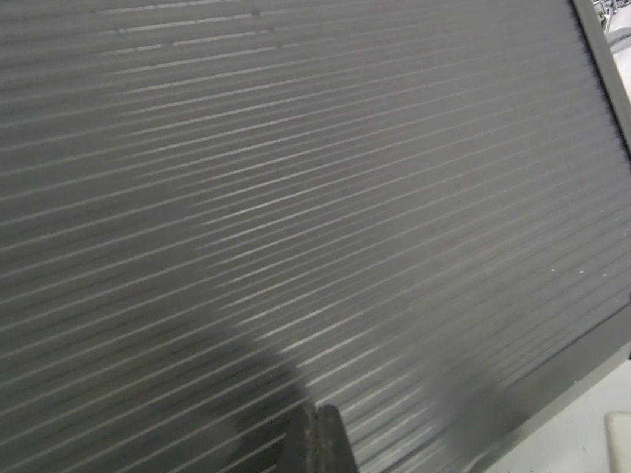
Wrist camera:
Query: In the robot's wrist image, does the tool tip move up or down to aim at the dark grey case @ (182, 139)?
[A] up
[B] down
Result: A
Query: Would you say the dark grey case @ (182, 139) is left or right of the gripper?
[A] right
[B] left
Result: B
Query: Along the approach direction, how far is the dark grey case @ (182, 139) past the fingertips?
[A] 5.6 cm
[B] 2.7 cm
Result: B
